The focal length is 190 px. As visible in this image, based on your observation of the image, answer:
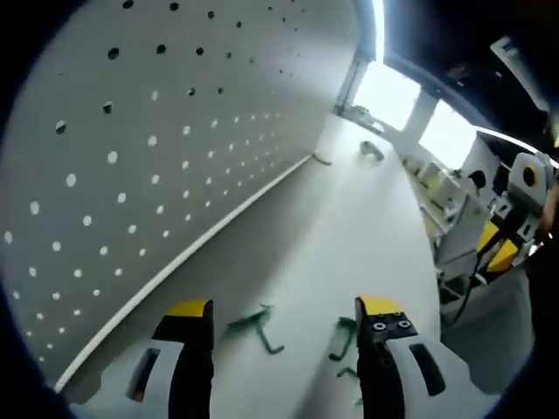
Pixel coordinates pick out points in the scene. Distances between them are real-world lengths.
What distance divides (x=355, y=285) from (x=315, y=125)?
319 mm

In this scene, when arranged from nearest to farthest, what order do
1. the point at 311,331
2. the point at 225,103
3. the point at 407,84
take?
the point at 225,103 < the point at 311,331 < the point at 407,84

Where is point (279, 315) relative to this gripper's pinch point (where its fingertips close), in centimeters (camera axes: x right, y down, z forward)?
(0.1, 4.5, 3.1)

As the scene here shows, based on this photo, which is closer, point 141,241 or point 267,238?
point 141,241

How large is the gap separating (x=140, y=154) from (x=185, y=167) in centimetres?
4.2

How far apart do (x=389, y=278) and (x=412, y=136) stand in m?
5.498

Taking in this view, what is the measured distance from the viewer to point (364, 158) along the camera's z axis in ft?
2.121

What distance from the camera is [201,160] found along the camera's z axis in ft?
0.419

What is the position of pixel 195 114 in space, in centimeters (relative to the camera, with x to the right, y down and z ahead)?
(-5.5, -6.3, 9.7)

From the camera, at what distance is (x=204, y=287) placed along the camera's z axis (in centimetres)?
15.4

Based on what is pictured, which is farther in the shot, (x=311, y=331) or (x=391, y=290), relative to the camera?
(x=391, y=290)

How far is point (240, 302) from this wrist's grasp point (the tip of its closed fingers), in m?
0.057

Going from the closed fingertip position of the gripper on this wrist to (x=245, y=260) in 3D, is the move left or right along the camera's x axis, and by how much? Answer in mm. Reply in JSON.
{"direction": "left", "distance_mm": 36}

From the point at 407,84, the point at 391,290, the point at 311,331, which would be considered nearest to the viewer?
the point at 311,331

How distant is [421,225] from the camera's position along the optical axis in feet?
1.261

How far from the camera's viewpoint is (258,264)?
192 millimetres

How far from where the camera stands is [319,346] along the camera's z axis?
0.138 meters

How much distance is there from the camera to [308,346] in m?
0.137

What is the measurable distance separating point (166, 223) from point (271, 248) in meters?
0.123

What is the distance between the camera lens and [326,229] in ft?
0.876

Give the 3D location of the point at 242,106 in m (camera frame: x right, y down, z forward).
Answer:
(-0.033, -0.089, 0.133)

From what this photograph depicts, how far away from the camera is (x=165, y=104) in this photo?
73mm

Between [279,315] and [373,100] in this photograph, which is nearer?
[279,315]

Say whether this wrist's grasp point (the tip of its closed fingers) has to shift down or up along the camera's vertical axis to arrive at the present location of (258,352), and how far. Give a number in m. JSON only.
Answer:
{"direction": "down", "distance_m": 0.066}

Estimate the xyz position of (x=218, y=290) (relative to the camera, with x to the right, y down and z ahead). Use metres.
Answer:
(-0.059, 0.072, 0.157)

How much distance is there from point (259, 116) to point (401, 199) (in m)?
0.474

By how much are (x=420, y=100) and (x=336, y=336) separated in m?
5.747
